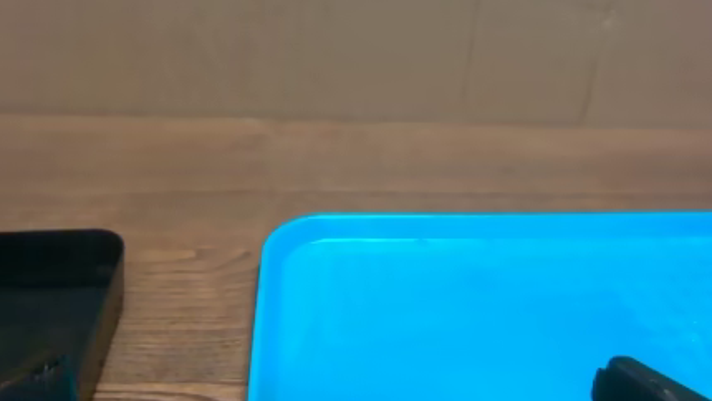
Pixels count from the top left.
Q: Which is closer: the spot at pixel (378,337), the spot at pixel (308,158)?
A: the spot at pixel (378,337)
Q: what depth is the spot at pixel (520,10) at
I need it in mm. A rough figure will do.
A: 575 millimeters
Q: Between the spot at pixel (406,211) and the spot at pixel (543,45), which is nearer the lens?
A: the spot at pixel (406,211)
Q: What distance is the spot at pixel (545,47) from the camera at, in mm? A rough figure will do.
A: 597 millimeters
